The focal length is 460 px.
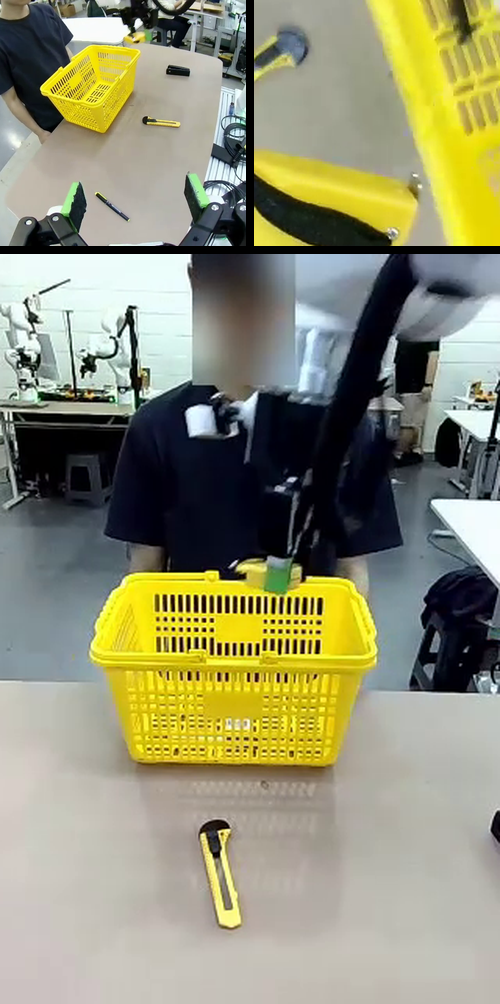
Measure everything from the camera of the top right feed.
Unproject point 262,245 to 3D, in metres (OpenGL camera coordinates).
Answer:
(-0.029, -0.032, -0.114)

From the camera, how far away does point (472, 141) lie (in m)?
0.454

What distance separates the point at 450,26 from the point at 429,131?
202mm

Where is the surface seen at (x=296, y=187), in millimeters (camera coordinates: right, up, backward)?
(-20, -16, -114)

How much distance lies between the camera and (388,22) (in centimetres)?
25.5

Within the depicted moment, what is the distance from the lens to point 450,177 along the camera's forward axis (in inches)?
10.83

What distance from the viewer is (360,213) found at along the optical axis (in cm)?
11.8

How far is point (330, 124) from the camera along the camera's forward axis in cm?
45.8

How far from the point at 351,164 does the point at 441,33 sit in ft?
0.522

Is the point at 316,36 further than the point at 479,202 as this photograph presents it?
Yes

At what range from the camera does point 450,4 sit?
1.372 ft

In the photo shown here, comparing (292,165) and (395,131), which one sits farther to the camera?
(395,131)

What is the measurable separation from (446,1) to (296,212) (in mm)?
356

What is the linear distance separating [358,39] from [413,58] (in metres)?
0.186

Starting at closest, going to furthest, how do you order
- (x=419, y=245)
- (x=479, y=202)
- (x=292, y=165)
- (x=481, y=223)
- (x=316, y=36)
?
(x=292, y=165), (x=481, y=223), (x=479, y=202), (x=316, y=36), (x=419, y=245)

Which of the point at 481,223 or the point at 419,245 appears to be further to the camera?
the point at 419,245

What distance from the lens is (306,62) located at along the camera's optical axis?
444mm

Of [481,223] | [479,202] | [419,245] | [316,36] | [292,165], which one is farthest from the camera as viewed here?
[419,245]

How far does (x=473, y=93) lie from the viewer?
44.7cm

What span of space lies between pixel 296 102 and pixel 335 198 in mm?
346

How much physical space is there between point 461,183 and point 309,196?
0.742ft

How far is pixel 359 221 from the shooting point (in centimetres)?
11.8

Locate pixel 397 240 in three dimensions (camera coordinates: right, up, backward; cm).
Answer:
(0.6, -3.2, -12.2)
